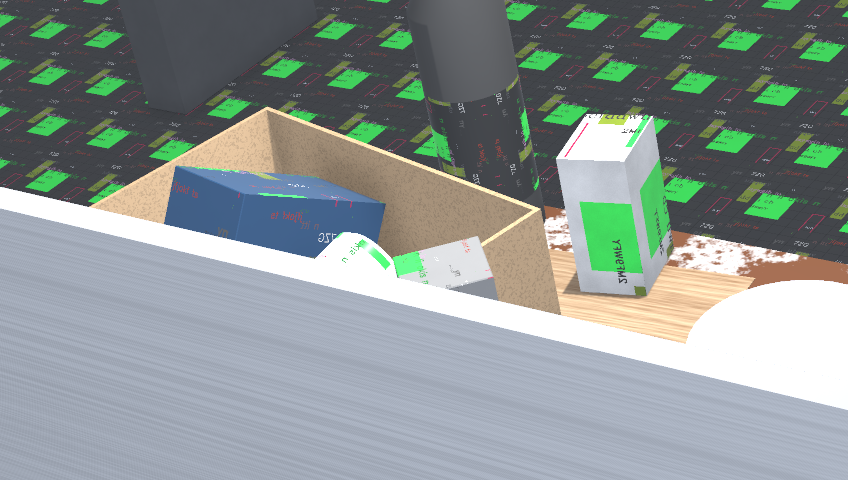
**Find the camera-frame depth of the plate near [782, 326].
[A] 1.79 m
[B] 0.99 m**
A

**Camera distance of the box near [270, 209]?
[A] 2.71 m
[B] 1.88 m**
B

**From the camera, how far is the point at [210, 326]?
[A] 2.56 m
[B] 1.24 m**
B

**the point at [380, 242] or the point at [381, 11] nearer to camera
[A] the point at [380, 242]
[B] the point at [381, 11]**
A

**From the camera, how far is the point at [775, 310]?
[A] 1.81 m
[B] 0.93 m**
A

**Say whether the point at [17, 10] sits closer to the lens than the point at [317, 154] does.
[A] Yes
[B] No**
B

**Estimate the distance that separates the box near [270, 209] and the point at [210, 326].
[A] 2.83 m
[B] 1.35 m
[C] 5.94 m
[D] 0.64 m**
D

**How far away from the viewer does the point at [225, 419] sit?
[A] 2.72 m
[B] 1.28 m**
B

